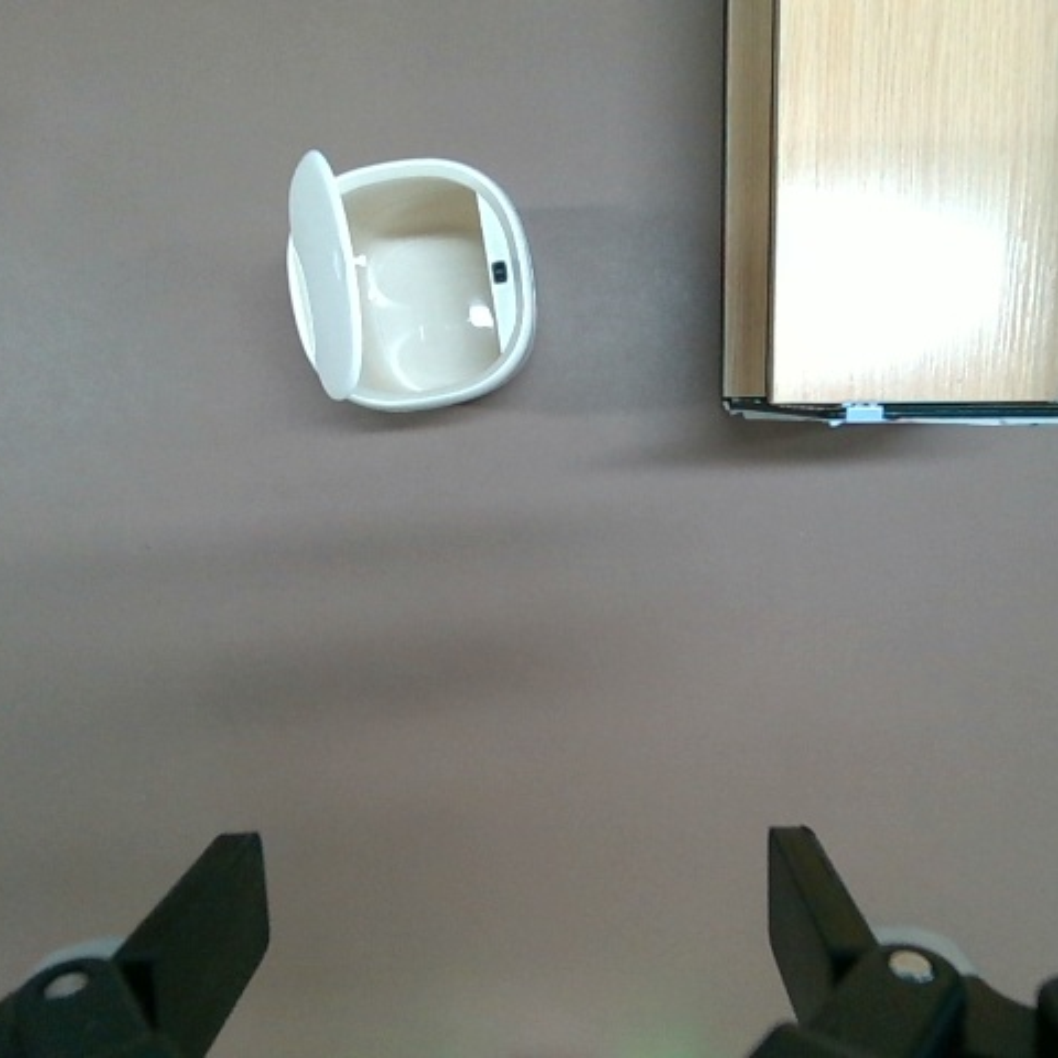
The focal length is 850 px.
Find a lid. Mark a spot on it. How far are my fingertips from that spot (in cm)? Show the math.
Where the fingertips would meet: at (525, 822), depth ≈ 15.5 cm
Lid: at (320, 243), depth ≈ 42.7 cm
Forward = object depth - fingertip depth = 42.7 - 15.5 = 27.2 cm
Right of the fingertips ≈ -12.0 cm
Down from the fingertips ≈ -19.8 cm
Distance = √(forward² + right² + down²) = √(27.2² + (-12.0)² + (-19.8)²) = 35.7 cm
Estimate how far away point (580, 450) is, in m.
0.608
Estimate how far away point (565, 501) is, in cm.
61.4
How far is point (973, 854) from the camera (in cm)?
65.8
